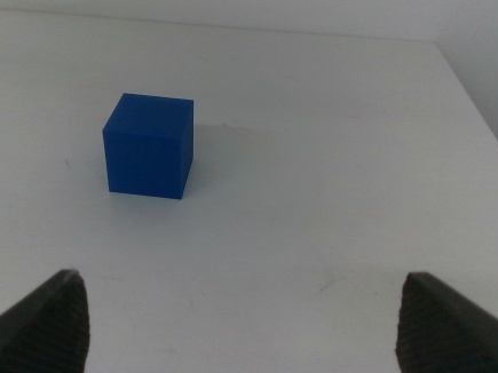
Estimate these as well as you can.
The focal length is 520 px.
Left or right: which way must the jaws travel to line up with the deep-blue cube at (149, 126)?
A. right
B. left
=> B
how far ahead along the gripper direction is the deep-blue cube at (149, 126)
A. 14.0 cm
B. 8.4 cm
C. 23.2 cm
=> C
